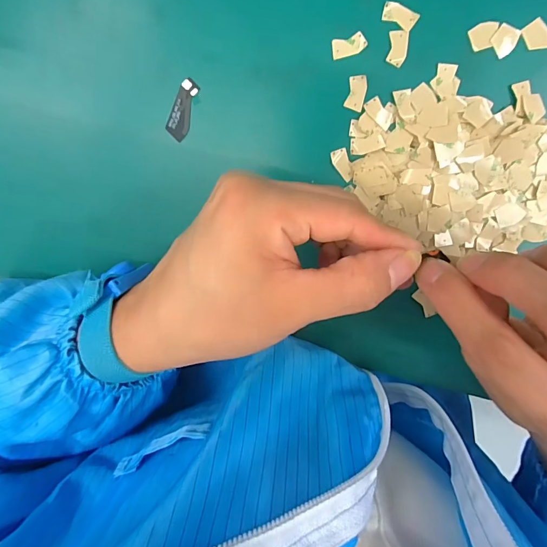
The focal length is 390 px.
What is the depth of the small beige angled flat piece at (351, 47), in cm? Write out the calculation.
Opposite edges: (331, 53), (367, 41)
True size ≈ 2.2 cm
Size in the image = √((367 − 331)² + (53 − 41)²) = 38 px
Depth = focal length × true size / size in the image = 390 × 2.2 / 38 = 22.6 cm
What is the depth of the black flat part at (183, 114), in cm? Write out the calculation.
Opposite edges: (194, 81), (173, 138)
True size ≈ 3.9 cm
Size in the image = √((194 − 173)² + (138 − 81)²) = 61 px
Depth = focal length × true size / size in the image = 390 × 3.9 / 61 = 24.9 cm
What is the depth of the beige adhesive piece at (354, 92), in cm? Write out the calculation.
Opposite edges: (360, 75), (352, 111)
True size ≈ 2.3 cm
Size in the image = √((360 − 352)² + (111 − 75)²) = 37 px
Depth = focal length × true size / size in the image = 390 × 2.3 / 37 = 24.2 cm
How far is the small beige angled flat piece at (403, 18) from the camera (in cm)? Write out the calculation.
Opposite edges: (383, 7), (417, 22)
True size ≈ 2.2 cm
Size in the image = √((417 − 383)² + (22 − 7)²) = 37 px
Depth = focal length × true size / size in the image = 390 × 2.2 / 37 = 23.2 cm
